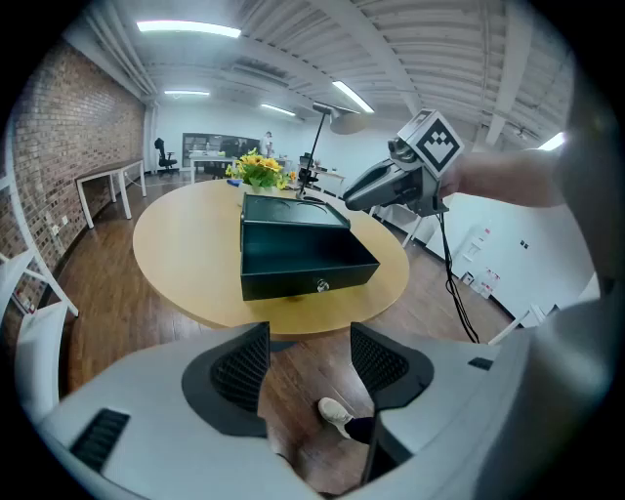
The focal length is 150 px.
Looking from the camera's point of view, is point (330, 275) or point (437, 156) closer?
point (437, 156)

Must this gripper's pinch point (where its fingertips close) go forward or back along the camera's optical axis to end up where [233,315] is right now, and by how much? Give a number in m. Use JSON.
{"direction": "forward", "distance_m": 0.072}

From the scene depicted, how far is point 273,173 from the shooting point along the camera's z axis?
425mm

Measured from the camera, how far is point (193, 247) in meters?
0.261

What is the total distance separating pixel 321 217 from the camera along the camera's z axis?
1.132ft

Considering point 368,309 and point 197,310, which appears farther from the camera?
point 368,309

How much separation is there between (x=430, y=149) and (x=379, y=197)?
0.323 feet

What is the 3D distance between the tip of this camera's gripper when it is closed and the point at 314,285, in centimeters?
13.6

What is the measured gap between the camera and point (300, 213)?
1.104 feet

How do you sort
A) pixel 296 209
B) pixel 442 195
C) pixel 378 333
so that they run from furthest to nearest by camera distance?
pixel 296 209 → pixel 442 195 → pixel 378 333

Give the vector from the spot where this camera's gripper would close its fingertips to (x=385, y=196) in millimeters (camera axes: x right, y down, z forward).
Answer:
(99, -128, 92)

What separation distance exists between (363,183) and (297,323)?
25.1 cm

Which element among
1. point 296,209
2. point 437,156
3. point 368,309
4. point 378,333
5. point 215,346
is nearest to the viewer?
point 215,346

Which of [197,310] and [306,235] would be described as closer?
[197,310]

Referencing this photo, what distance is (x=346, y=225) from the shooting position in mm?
344

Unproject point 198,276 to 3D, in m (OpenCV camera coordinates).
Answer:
(-0.196, 0.051, 0.211)

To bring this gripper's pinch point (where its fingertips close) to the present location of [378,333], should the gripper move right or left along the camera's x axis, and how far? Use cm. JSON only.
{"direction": "right", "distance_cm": 3.5}

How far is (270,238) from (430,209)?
0.978 ft

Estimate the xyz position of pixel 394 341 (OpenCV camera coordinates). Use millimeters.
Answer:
(46, 54, 70)

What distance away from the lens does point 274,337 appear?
0.185 metres

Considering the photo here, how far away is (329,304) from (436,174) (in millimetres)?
260

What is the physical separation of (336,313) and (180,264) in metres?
0.295

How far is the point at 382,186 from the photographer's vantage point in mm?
192

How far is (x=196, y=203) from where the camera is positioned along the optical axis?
42.3 centimetres

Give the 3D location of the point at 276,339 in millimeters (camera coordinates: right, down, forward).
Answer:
(-53, 132, 188)

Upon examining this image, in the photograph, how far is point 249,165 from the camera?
412 mm
